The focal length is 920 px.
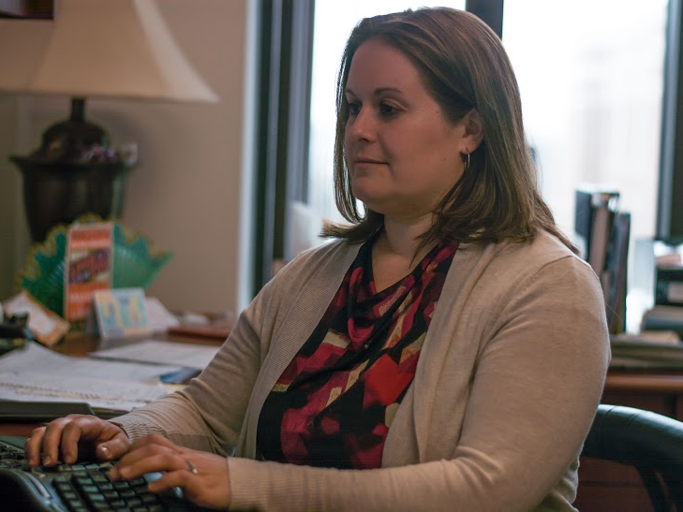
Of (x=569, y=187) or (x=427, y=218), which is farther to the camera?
(x=569, y=187)

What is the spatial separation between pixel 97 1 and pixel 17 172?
0.62m

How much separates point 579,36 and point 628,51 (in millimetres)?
155

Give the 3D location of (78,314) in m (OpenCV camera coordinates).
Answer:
(-0.62, 0.14, 2.17)

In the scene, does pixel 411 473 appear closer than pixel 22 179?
Yes

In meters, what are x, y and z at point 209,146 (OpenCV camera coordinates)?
(-0.39, -0.33, 2.75)

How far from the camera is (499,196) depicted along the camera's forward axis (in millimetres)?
1300

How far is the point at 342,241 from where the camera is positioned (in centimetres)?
147

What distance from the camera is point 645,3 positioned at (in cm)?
276

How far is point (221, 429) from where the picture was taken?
1.39 meters

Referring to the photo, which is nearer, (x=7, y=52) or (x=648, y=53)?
(x=7, y=52)

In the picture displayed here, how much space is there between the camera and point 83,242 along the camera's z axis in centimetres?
218

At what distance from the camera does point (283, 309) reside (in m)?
1.41

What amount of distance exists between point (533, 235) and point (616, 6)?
5.91 feet

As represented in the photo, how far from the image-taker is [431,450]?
1.13 m

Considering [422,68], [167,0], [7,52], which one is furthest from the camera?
[167,0]

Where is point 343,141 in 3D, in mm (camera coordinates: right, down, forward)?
(3, -187, 1507)

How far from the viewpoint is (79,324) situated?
218 cm

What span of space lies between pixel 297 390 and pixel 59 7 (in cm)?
141

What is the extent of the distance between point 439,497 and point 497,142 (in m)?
0.53

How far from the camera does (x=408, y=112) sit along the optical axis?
1274 millimetres

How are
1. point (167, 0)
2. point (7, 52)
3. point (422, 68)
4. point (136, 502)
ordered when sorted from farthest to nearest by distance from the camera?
point (167, 0) → point (7, 52) → point (422, 68) → point (136, 502)

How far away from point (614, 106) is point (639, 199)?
297mm
